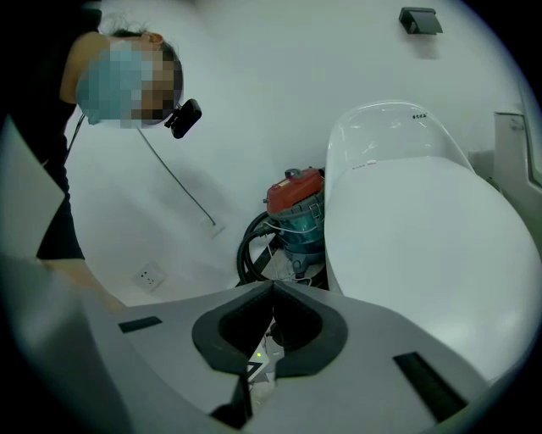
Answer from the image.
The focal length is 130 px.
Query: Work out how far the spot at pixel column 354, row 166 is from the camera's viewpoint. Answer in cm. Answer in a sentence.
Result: The spot at pixel column 354, row 166 has a depth from the camera of 30.5 cm.
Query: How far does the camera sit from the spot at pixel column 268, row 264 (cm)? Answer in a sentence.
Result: The estimated depth of the spot at pixel column 268, row 264 from the camera is 74.3 cm.
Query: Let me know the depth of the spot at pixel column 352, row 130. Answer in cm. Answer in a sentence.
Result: In camera coordinates, the spot at pixel column 352, row 130 has a depth of 30.9 cm.
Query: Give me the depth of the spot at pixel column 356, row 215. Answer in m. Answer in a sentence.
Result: From the lens, the spot at pixel column 356, row 215 is about 0.190 m away.
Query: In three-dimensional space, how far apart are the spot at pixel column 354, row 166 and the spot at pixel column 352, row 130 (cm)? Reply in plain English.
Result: Straight-line distance, the spot at pixel column 354, row 166 to the spot at pixel column 352, row 130: 12.4 cm.
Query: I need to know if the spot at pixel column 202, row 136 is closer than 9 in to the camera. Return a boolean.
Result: False
